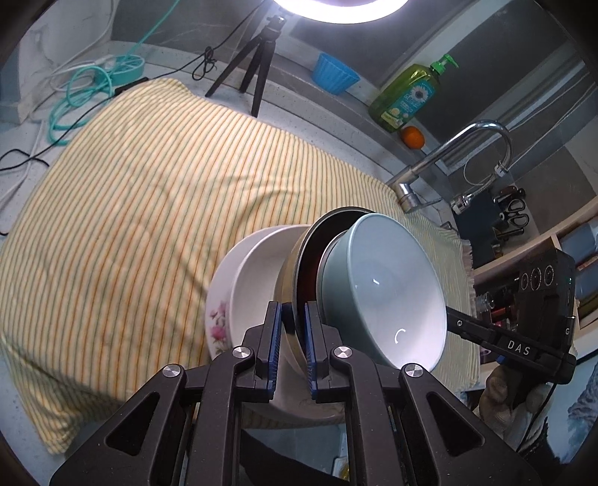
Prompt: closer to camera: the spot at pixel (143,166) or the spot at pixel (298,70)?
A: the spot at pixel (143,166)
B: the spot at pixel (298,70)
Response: A

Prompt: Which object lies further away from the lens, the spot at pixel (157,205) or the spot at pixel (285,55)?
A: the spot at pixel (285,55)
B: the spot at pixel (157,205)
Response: A

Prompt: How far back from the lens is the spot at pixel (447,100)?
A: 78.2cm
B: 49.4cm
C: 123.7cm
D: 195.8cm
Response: B

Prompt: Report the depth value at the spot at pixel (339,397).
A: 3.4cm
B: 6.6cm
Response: B

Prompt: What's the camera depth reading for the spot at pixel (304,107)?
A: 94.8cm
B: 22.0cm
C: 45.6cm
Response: C

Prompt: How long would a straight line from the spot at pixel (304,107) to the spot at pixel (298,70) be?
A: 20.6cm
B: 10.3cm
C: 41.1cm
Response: B

